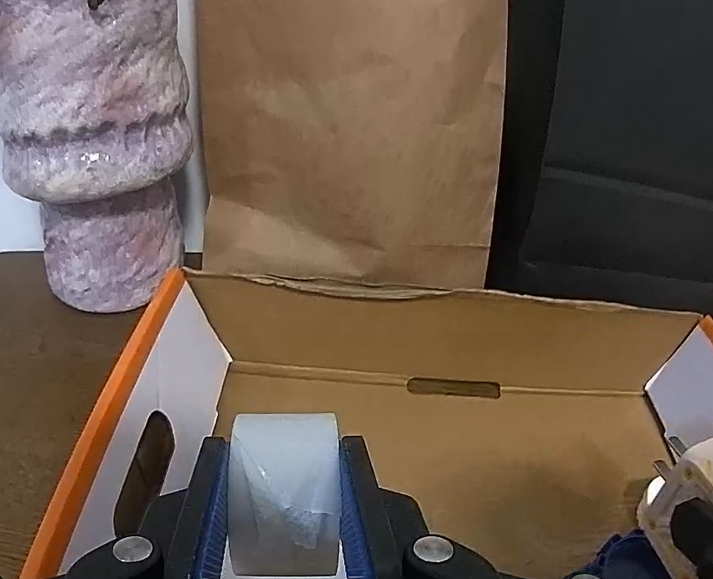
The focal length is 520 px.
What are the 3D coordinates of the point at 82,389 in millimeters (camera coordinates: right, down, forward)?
(-160, 58, 269)

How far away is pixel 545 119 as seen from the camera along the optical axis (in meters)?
0.278

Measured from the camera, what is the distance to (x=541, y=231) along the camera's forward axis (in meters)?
0.310

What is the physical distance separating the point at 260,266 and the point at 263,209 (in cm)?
4.0

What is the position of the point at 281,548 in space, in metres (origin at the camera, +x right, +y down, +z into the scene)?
(-0.015, 0.056, 0.100)

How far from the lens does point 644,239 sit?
1.029 ft

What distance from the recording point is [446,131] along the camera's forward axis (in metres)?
0.315

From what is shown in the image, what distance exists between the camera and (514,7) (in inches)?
11.60

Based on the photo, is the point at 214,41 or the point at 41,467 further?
the point at 214,41

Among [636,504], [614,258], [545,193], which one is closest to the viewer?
[636,504]

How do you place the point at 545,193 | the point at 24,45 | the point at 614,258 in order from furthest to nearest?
the point at 614,258 → the point at 545,193 → the point at 24,45

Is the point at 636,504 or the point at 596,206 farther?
the point at 596,206

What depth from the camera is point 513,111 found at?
31.3cm

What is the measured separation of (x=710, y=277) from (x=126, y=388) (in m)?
0.395

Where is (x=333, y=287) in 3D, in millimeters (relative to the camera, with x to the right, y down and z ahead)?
(-12, -1, 267)

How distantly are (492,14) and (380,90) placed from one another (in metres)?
0.091

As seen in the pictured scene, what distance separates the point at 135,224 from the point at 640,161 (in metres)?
0.327

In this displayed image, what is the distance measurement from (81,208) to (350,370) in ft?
0.637

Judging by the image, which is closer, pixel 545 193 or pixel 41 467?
pixel 41 467

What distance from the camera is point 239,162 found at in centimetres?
33.8

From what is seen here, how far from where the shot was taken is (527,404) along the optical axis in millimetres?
296

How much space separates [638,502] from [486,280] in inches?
7.45

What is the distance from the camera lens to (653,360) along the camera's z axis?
295 mm
